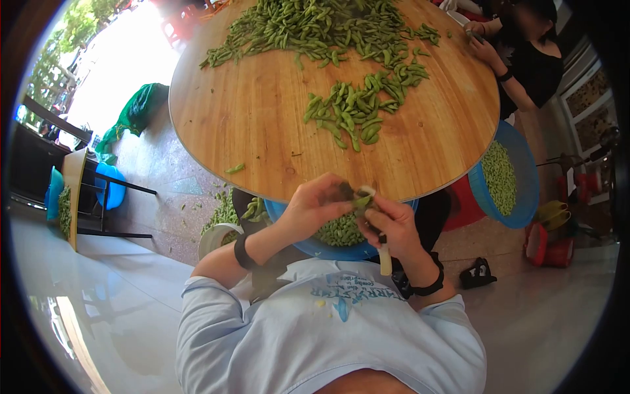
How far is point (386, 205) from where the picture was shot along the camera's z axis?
0.931ft

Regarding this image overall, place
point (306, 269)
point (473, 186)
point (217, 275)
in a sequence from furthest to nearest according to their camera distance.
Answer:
point (473, 186)
point (306, 269)
point (217, 275)

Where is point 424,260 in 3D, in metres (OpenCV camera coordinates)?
(0.173, 0.115, 0.281)

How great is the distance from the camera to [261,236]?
0.970 feet

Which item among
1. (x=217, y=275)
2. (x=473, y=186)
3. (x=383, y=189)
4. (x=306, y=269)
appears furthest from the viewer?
(x=473, y=186)

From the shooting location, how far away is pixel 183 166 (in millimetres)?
1233

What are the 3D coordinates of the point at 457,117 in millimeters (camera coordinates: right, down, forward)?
(341, -179, 385)

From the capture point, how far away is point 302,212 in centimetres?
27.5

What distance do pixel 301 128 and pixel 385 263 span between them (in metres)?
0.310

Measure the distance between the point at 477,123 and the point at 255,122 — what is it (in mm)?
550

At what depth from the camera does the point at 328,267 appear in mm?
406

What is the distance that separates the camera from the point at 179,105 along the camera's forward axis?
17.46 inches

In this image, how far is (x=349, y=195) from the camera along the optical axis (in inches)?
12.05

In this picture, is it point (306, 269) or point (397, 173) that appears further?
point (306, 269)

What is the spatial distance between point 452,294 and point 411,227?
0.686 feet

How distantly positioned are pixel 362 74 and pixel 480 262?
126.5 cm

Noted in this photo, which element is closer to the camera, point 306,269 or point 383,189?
point 383,189

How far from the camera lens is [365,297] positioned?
0.277 metres

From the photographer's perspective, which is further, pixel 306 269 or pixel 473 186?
pixel 473 186

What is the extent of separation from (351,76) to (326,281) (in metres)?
0.446

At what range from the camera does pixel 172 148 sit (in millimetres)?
1267

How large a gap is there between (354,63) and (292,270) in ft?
1.726

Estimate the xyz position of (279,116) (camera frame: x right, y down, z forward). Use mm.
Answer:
(-85, -160, 410)
